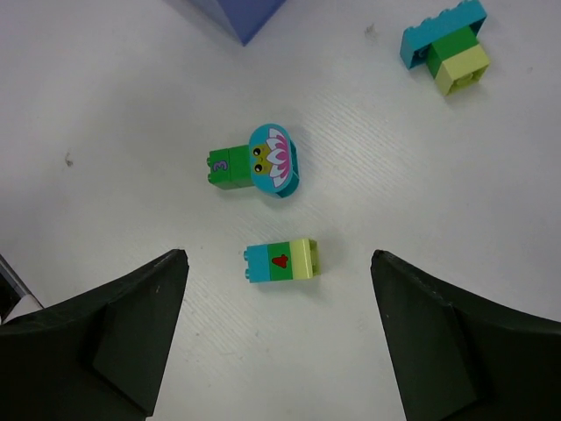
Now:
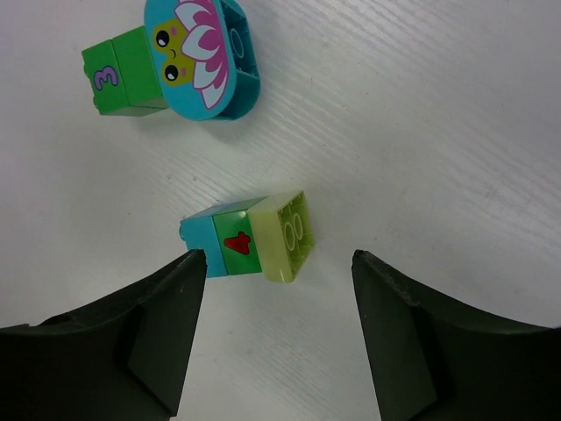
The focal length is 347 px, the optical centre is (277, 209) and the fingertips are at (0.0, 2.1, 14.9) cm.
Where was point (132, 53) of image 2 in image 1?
[238, 156]
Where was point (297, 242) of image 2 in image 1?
[314, 265]
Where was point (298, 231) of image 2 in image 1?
[314, 260]
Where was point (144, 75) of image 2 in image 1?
[242, 167]
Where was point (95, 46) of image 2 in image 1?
[218, 150]
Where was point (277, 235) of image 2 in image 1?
[306, 255]
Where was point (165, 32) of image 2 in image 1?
[259, 149]
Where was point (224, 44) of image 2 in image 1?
[289, 158]
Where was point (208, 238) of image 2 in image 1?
[262, 257]
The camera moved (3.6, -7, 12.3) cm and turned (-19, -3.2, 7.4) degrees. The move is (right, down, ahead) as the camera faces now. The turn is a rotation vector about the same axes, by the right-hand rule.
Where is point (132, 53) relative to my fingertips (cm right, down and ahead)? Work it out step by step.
Match in image 1: (238, 156)
Lens distortion: small
Without the rotation = (238, 156) rotated by (19, 3.2, -7.4) degrees = (239, 33)
Disparity in x = 239 − 132 = 107 px
Pixels from centre = 239 − 277 = -38 px
Depth = (focal length × move right − pixels from centre × move ahead) / disparity = (347 × 3.6 − (-38) × 12.3) / 107 = (1249.2 − (-467.4)) / 107 = 1716.6 / 107 = 16.0 cm
Right of the camera = (x − centre x) × depth / focal length = (132 − 277) × 16.0 / 347 = -6.7 cm
Down from the camera = (y − centre y) × depth / focal length = (53 − 209) × 16.0 / 347 = -7.2 cm
From the fingertips = (right, down, depth) − fingertips = (-6.7, -7.2, 16.0) − (0.0, 2.1, 14.9) = (-6.7, -9.3, 1.1) cm
Is that point where the fingertips would close? no
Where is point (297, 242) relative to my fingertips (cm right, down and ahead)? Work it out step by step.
Match in image 1: (314, 265)
Lens distortion: small
Without the rotation = (314, 265) rotated by (19, 3.2, -7.4) degrees = (334, 143)
Disparity in y = 143 − 242 = -99 px
Pixels from centre = 143 − 209 = -66 px
Depth = (focal length × move down − pixels from centre × move ahead) / disparity = (347 × (-7) − (-66) × 12.3) / (-99) = (-2429 − (-811.8)) / (-99) = -1617.2 / (-99) = 16.3 cm
Right of the camera = (x − centre x) × depth / focal length = (297 − 277) × 16.3 / 347 = 0.9 cm
Down from the camera = (y − centre y) × depth / focal length = (242 − 209) × 16.3 / 347 = 1.6 cm
From the fingertips = (right, down, depth) − fingertips = (0.9, 1.6, 16.3) − (0.0, 2.1, 14.9) = (0.9, -0.5, 1.4) cm
Is that point where the fingertips would close? maybe
